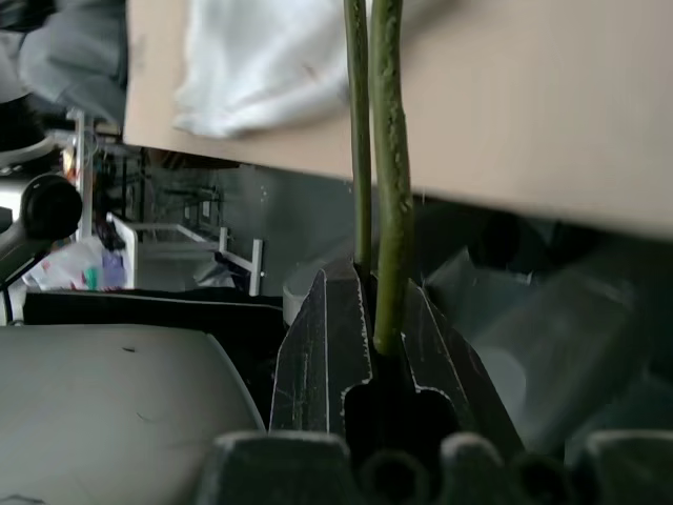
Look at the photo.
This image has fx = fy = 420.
### Compare the depth of point (45, 224) and point (359, 346); which is closer to the camera? Format: JSON
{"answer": "point (359, 346)"}

### i need the depth for point (189, 125)
(Unit: inches) Format: JSON
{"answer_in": 15.4}

### I'm checking: point (335, 54) further than 4 inches from the camera? Format: JSON
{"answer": true}

### If I'm looking through this camera, how far away is point (455, 351) (inches)? Format: JSON
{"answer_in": 2.5}

### How far off is point (291, 327) from whoever took this picture (inches)? Format: JSON
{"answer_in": 2.7}

### In this photo, does point (337, 278) lie less than 7 inches from the point the shot was taken from? Format: JSON
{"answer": true}

### Any idea how far point (359, 346) is from point (455, 351) (inches)? Format: JSON
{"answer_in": 0.6}

### What distance separates point (337, 278) from point (45, 224) (inches)? Format: JSON
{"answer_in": 17.2}

